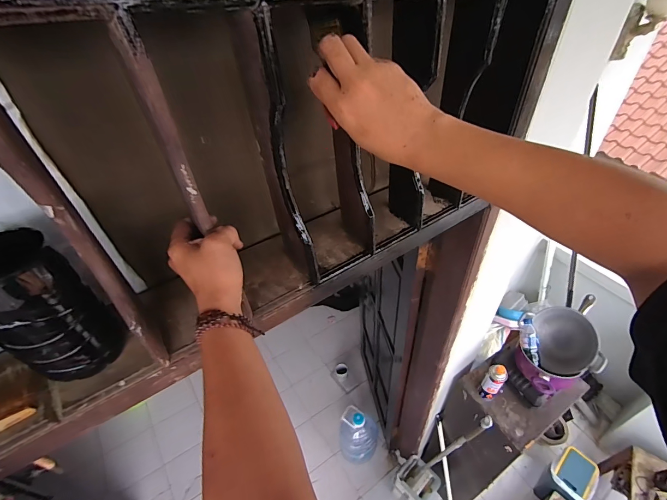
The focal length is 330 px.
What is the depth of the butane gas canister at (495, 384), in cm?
126.8
